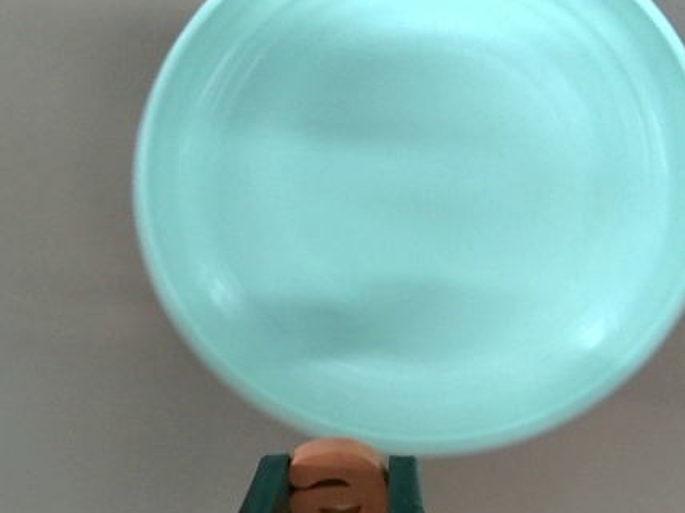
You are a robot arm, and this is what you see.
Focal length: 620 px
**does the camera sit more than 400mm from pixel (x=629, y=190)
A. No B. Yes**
A

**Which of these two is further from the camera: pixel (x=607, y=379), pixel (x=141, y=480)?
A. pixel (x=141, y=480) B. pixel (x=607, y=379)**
A

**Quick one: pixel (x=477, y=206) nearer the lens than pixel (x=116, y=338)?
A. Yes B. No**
A

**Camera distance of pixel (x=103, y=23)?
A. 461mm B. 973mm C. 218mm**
C

